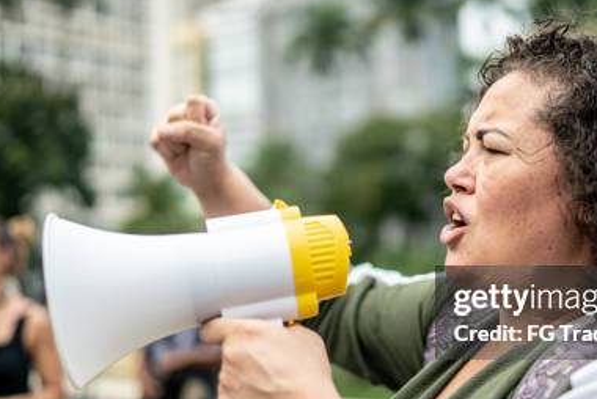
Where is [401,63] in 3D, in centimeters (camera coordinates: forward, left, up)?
(7932, -909, 1200)

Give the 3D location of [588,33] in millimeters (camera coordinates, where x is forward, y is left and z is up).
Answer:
(1284, -419, 240)

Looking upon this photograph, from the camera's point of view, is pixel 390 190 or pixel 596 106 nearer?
pixel 596 106

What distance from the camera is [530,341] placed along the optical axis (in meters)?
1.16

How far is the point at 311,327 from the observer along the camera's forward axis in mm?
1756

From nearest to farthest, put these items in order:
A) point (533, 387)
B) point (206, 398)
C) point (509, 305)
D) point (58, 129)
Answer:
point (533, 387) → point (509, 305) → point (206, 398) → point (58, 129)

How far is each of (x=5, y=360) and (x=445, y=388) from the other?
2.75m

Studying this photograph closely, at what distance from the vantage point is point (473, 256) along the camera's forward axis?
1.17m

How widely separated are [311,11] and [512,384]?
51.7 m

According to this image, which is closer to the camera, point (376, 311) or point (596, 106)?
point (596, 106)

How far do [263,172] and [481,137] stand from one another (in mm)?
54094

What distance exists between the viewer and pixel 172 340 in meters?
4.53

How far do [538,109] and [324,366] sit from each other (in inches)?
17.0

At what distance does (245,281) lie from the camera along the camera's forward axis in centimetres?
117

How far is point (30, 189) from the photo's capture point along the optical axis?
4165 cm

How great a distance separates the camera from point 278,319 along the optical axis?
1181mm

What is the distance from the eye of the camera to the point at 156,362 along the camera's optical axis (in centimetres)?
444

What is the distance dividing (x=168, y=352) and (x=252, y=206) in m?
2.82

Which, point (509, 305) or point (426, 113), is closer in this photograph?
point (509, 305)

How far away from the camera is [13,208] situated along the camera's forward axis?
133ft

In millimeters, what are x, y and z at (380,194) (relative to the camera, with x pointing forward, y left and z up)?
(44873, -4124, 274)

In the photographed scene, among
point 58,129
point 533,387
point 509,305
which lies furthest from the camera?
point 58,129

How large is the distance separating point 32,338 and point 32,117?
124 ft
